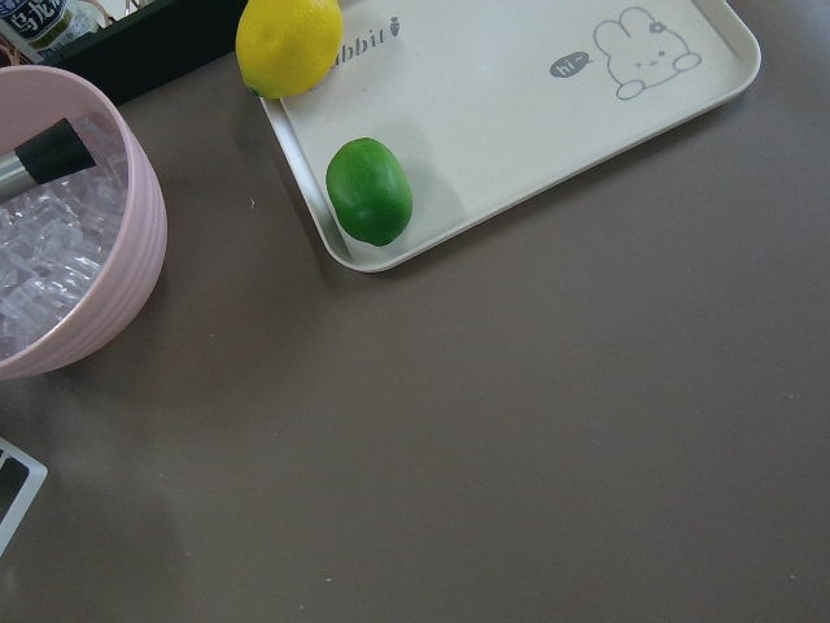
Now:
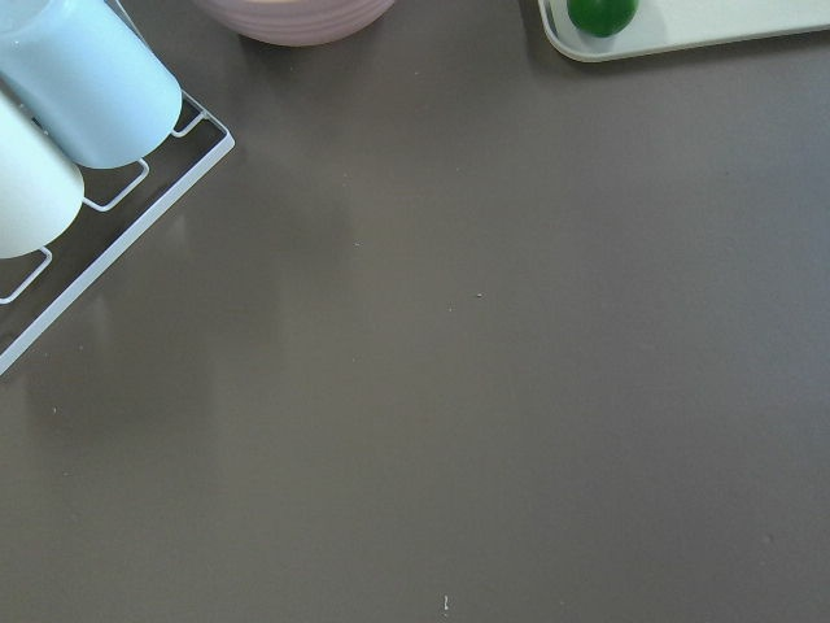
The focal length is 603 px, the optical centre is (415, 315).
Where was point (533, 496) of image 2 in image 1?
out of view
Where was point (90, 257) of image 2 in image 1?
out of view
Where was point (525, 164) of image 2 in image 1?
[346, 406]
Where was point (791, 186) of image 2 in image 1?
[648, 343]
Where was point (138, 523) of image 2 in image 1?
out of view
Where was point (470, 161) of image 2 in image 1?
[287, 420]
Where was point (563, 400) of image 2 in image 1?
out of view
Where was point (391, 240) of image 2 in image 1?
[221, 540]
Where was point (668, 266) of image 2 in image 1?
[530, 485]
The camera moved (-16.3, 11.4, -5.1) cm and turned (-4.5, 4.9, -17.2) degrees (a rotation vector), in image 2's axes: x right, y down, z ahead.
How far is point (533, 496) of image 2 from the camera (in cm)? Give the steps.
Same point in image 1: out of view, so can't triangulate
Depth: about 37.8 cm
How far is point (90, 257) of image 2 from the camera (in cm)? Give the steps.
Same point in image 1: out of view, so can't triangulate
Depth: about 40.9 cm
